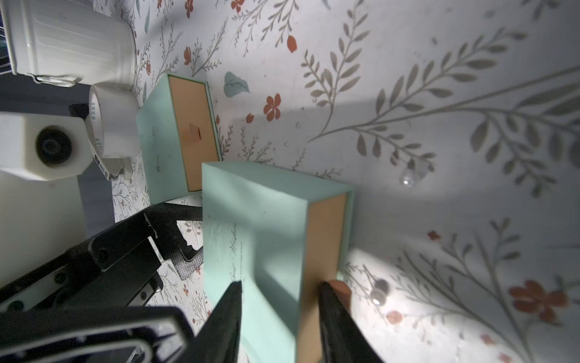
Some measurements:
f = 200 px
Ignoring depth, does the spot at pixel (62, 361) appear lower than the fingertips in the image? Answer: yes
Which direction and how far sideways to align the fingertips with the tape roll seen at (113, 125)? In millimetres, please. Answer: 231 to the left
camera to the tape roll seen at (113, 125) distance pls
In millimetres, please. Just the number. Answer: 277
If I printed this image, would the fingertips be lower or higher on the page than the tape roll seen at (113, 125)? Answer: lower
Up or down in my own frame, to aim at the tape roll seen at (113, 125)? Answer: up
